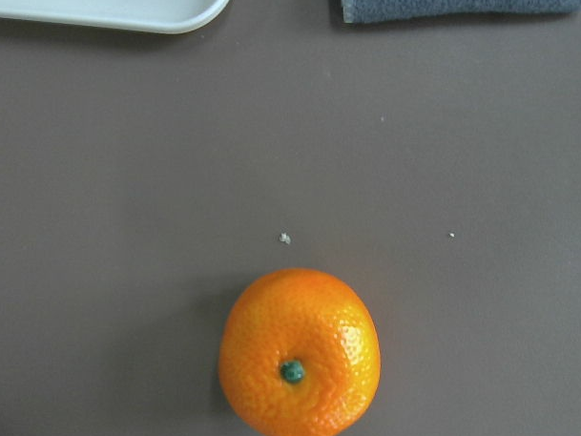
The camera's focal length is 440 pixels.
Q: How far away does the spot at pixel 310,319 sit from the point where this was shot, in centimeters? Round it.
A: Around 17 cm
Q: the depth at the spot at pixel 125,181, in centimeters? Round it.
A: Around 24 cm
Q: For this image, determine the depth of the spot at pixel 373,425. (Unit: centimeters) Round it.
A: Around 22 cm
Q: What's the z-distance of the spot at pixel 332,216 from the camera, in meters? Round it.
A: Around 0.23 m
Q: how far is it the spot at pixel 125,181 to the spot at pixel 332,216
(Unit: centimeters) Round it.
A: Around 11 cm
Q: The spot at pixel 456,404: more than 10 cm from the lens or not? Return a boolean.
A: True
